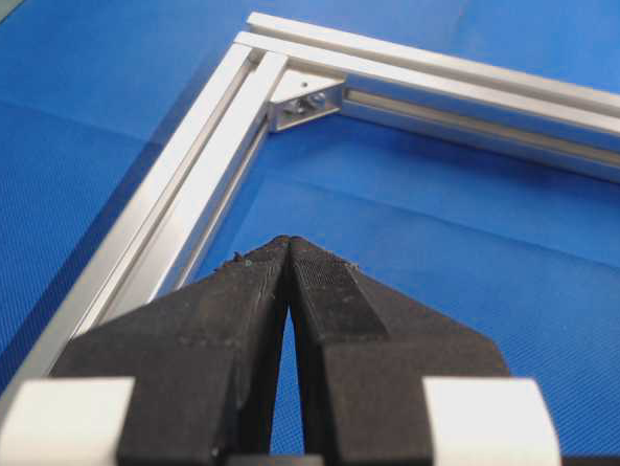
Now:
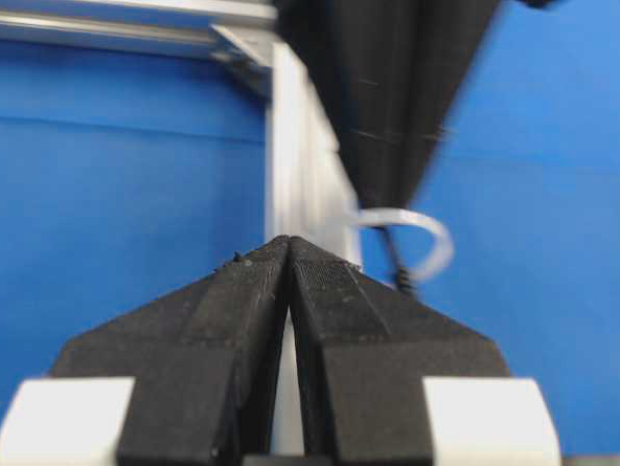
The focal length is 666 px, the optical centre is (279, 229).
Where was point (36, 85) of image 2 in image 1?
[528, 207]
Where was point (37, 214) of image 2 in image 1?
[550, 357]
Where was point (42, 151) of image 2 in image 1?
[545, 284]
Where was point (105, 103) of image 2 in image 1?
[600, 238]
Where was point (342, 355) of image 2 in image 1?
on the gripper
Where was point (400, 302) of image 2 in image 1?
on the gripper
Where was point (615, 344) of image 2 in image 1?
out of view
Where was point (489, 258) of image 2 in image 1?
out of view
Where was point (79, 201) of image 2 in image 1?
[591, 350]
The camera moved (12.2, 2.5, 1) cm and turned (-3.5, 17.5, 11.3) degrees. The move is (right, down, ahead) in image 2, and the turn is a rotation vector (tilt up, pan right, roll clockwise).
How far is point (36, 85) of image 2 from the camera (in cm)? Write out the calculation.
Match in image 1: (528, 207)
Lens distortion: small
With the camera's turn undone = (528, 207) rotated by (3.5, -17.5, -11.3) degrees = (303, 142)
Disparity in x = 303 − 36 = 267 px
Pixels from centre = 303 − 279 = 24 px
Depth = (focal length × move right − pixels from centre × move ahead) ÷ disparity = (666 × 12.2 − 24 × 1) ÷ 267 = (8125.2 − 24) ÷ 267 = 8101.2 ÷ 267 = 30.3 cm
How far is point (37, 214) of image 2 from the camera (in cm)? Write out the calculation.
Match in image 1: (550, 357)
Lens distortion: small
With the camera's turn undone = (550, 357) rotated by (3.5, -17.5, -11.3) degrees = (347, 276)
Disparity in x = 347 − 37 = 310 px
Pixels from centre = 347 − 279 = 68 px
Depth = (focal length × move right − pixels from centre × move ahead) ÷ disparity = (666 × 12.2 − 68 × 1) ÷ 310 = (8125.2 − 68) ÷ 310 = 8057.2 ÷ 310 = 26.0 cm
